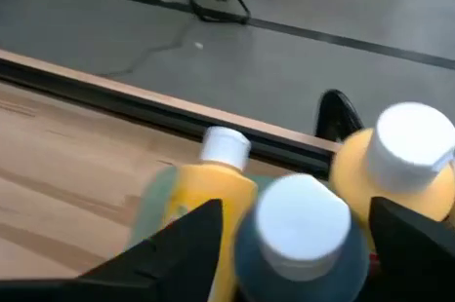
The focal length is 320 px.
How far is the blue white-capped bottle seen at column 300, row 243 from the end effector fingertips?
approximately 22 millimetres
